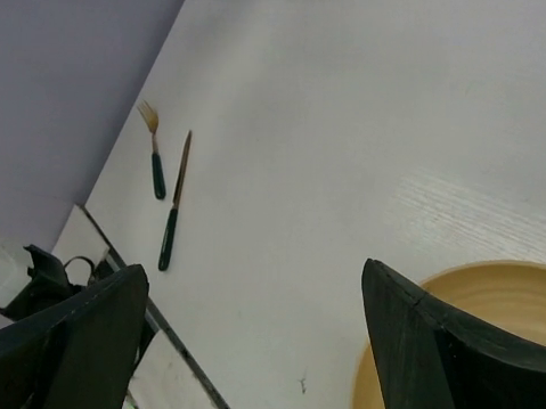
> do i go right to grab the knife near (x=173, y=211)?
nope
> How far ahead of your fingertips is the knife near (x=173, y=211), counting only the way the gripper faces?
293 millimetres
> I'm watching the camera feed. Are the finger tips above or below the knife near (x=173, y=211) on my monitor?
below
